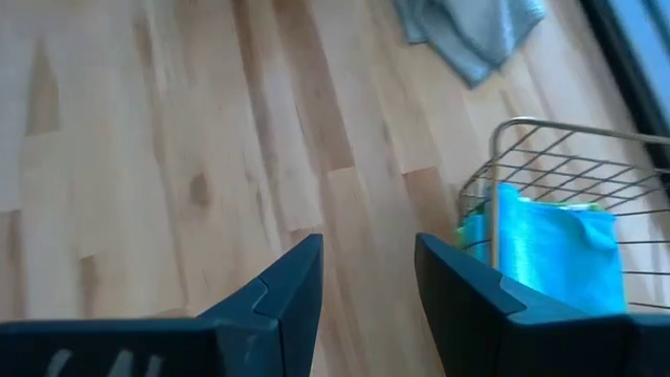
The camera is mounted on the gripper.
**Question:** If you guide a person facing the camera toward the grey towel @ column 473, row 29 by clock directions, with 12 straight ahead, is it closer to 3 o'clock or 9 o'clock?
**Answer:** 9 o'clock.

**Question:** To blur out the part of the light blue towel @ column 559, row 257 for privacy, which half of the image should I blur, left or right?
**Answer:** Right.

